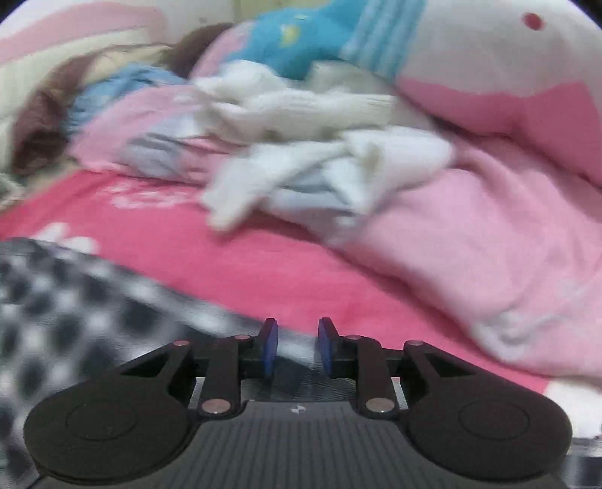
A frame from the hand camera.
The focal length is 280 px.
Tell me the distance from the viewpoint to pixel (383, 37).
~24.6 cm

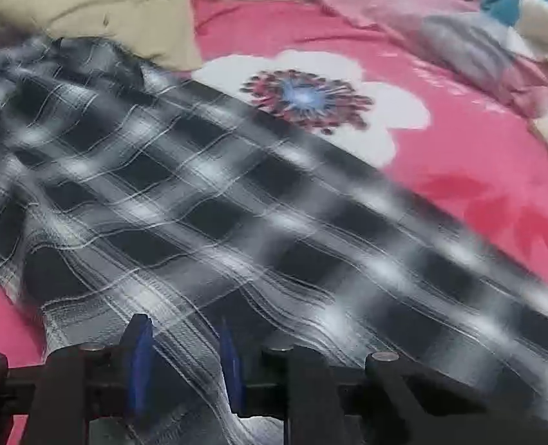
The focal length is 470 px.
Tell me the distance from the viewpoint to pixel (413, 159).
~39.2 cm

